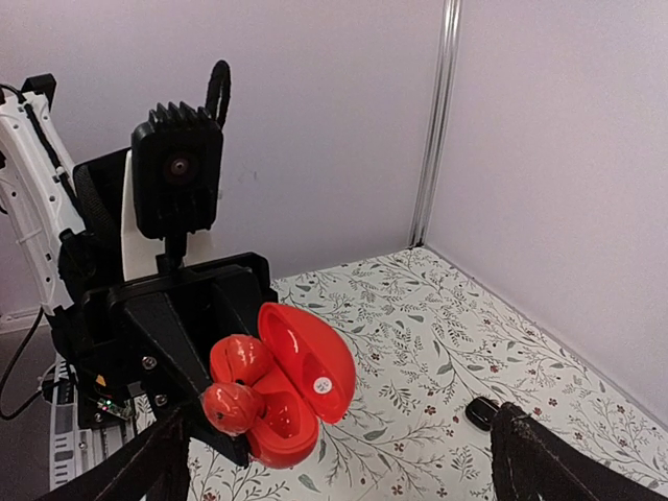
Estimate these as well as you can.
Tell me which of the spot at (33, 262) and the spot at (251, 346) sits nearer to the lens.
spot at (251, 346)
Figure out whether the spot at (260, 270) or the spot at (326, 38) is nearer the camera.
spot at (260, 270)
From where the camera is, is the spot at (630, 392) the more distant one compared to the spot at (498, 78)?
no
Depth estimate for the spot at (562, 118), please. Measure in mm. Roughly is fine.
533
Please compute the straight-line distance between the spot at (33, 262) and the spot at (630, 392). Measure in mm. Roughly is fine.
932
